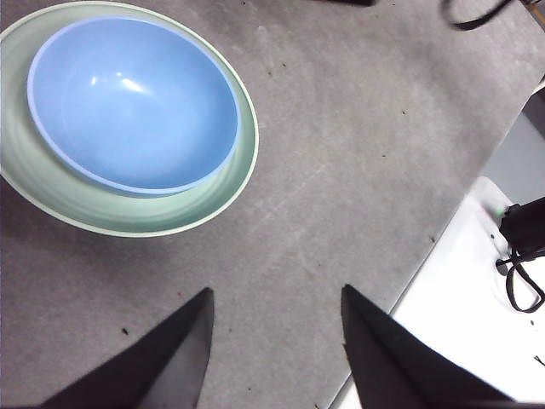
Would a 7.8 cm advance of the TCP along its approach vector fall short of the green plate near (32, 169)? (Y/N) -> Y
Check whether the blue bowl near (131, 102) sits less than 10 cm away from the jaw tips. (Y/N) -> N
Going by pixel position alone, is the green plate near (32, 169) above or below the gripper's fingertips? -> above
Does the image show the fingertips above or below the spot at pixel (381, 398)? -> above
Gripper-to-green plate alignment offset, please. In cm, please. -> left: 16.8 cm, then up: 0.1 cm
